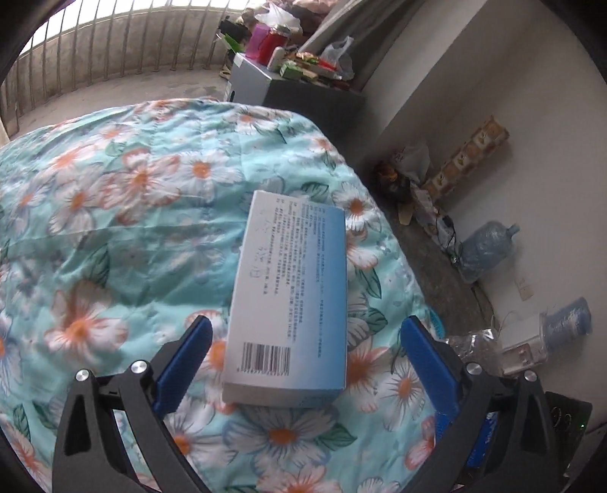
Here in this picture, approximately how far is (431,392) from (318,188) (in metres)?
0.194

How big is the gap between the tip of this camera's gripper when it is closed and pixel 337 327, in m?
0.023

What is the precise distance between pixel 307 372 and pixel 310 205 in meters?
0.113

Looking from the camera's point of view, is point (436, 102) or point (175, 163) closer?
point (175, 163)

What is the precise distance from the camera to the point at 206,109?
0.737 feet

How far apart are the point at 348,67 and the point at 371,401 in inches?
50.70

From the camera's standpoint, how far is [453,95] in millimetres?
902

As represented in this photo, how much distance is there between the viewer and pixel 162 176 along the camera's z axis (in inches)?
6.10

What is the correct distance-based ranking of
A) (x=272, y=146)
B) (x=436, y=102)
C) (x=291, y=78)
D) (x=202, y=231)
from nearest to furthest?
1. (x=202, y=231)
2. (x=272, y=146)
3. (x=291, y=78)
4. (x=436, y=102)

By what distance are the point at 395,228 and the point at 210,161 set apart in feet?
3.565

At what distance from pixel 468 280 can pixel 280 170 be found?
4.813 ft

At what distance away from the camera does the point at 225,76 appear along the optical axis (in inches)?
51.51

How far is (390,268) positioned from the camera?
21.2 centimetres

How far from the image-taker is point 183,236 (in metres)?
0.150

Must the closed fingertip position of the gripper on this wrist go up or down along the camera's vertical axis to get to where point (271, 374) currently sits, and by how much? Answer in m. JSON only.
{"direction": "down", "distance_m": 0.028}

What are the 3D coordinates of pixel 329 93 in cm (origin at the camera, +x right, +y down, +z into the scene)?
(10.4, -66.1, 78.6)

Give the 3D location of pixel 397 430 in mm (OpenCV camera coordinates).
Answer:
(79, 147, 144)

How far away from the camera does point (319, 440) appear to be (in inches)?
4.85

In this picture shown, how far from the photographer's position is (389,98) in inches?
36.59

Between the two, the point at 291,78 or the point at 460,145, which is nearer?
the point at 291,78

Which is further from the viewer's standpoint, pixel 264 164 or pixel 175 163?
pixel 264 164

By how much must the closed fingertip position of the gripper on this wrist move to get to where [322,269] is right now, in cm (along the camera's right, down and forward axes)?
(1.2, -2.6, 1.7)

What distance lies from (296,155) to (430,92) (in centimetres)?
115.1

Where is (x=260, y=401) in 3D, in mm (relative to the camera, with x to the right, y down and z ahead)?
(-26, 89, 120)

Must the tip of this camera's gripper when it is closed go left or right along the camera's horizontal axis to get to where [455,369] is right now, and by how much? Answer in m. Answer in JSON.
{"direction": "right", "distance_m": 0.055}

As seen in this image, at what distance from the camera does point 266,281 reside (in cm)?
13.4

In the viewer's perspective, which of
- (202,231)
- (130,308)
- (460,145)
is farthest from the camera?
(460,145)
